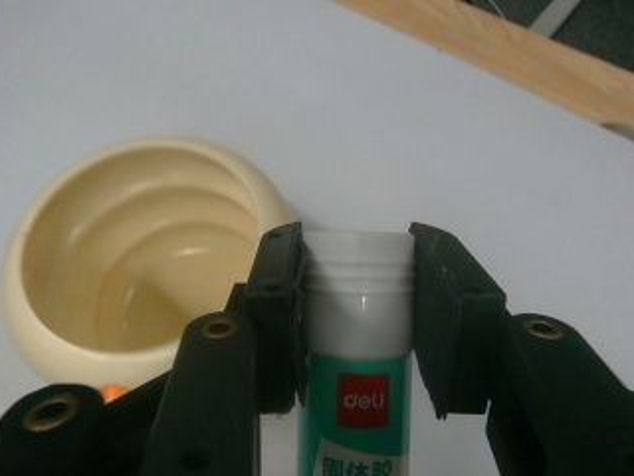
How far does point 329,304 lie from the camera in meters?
0.091

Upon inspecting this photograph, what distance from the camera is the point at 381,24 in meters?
0.348

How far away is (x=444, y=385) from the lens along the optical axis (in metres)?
0.077

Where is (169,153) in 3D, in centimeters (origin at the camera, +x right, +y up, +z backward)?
(-5.8, 3.3, -16.9)

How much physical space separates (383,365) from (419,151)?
0.223m

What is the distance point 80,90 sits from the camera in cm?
30.8

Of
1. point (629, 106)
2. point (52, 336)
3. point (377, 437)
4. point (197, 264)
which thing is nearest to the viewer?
point (377, 437)

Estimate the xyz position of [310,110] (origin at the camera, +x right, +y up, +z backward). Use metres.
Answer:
(-0.005, 0.090, -0.303)

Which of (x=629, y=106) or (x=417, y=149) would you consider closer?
(x=417, y=149)

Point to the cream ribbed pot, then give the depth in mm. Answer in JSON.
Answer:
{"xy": [139, 258], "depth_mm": 216}

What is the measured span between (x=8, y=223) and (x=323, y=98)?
0.716 feet

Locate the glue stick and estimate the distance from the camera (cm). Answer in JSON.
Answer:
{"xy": [359, 336], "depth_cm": 8.9}

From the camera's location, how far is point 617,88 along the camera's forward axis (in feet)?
1.147

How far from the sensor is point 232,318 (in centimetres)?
7.3

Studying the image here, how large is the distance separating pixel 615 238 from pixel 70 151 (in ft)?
1.146

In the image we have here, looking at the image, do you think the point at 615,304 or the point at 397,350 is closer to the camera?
the point at 397,350

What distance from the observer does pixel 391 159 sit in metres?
0.284

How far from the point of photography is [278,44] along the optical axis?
33.4 centimetres

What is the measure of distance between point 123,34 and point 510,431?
37.7cm
